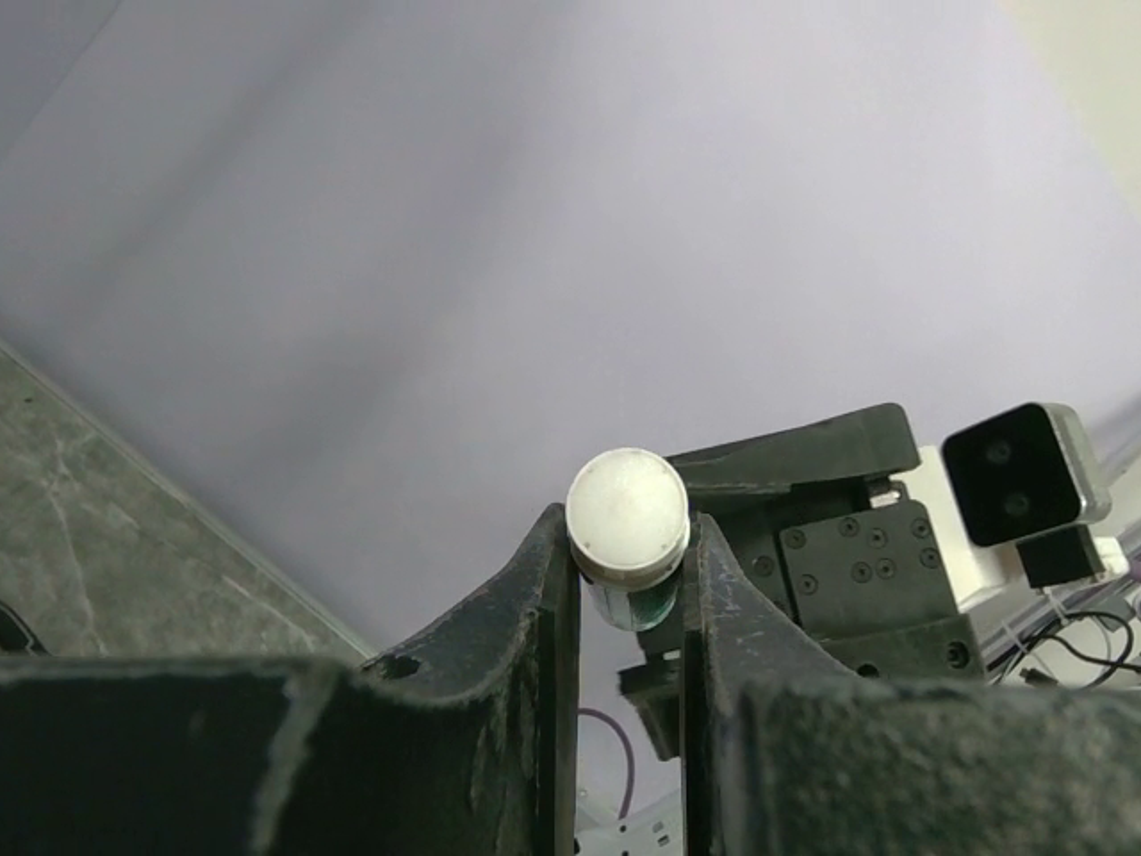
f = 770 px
How wide is the small white cap seen at (x=628, y=503), so I know how far to open the claw?
a. 1.3 inches b. 0.7 inches
b
